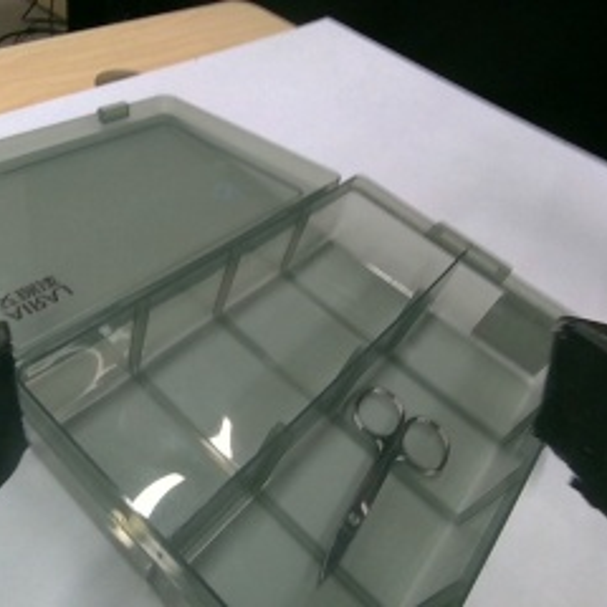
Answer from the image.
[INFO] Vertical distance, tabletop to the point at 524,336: 2 centimeters.
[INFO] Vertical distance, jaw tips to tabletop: 10 centimeters.
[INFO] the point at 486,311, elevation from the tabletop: 2 centimeters.
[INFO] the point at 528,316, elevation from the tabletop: 3 centimeters.
